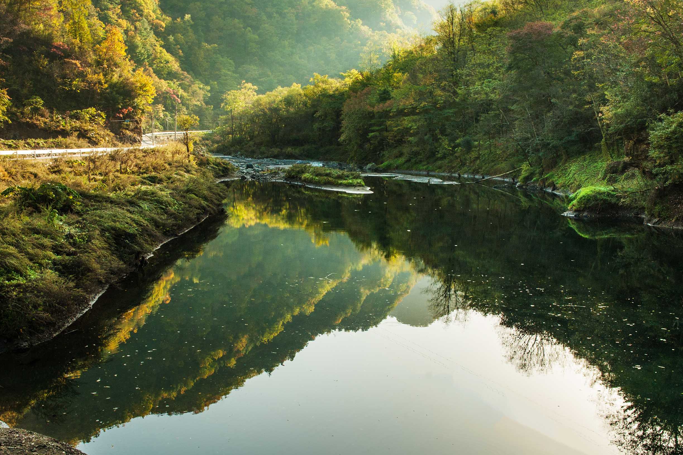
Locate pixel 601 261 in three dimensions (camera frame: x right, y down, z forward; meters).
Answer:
(7.36, 0.96, 15.22)

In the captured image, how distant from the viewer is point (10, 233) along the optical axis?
991 centimetres

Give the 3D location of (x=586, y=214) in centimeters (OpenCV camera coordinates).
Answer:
(1038, -51, 2282)

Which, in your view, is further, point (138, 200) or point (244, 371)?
point (138, 200)

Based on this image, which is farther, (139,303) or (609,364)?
(139,303)

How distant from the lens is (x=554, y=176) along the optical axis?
32.3 meters

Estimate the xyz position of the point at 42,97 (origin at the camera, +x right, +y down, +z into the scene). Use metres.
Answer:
(-20.65, -8.96, 36.59)

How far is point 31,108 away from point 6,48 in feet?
20.3

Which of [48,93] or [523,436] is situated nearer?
[523,436]

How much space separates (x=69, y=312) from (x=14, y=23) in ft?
118

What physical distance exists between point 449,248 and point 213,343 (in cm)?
1002

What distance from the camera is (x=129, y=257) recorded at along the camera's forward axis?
14.0m

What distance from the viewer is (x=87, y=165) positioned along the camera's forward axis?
1906cm

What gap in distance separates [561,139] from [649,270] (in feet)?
61.5

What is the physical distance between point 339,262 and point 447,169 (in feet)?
107

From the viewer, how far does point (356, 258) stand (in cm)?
1629

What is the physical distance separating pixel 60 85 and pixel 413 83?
30.6 metres

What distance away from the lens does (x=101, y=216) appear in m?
13.9

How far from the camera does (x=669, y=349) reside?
8.97 m

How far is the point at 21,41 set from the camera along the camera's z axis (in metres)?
37.5

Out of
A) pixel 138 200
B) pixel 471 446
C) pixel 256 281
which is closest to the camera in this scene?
pixel 471 446

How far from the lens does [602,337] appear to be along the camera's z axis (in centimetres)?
955

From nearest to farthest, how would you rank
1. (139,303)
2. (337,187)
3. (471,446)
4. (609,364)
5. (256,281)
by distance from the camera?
(471,446) → (609,364) → (139,303) → (256,281) → (337,187)
